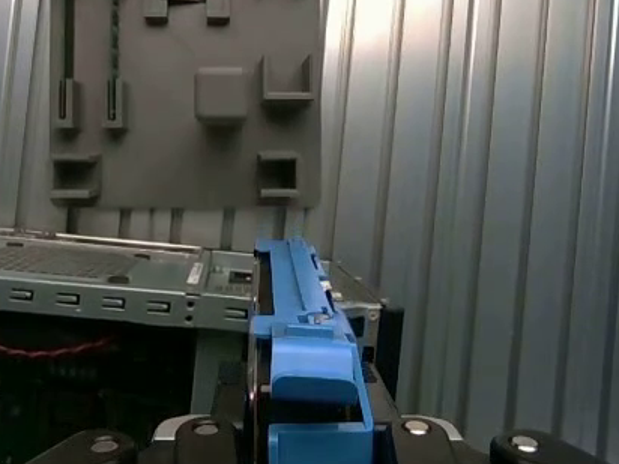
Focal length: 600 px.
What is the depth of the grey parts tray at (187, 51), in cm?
45.3
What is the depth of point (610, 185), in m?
0.485
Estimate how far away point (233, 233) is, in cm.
46.3
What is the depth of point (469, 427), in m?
0.472
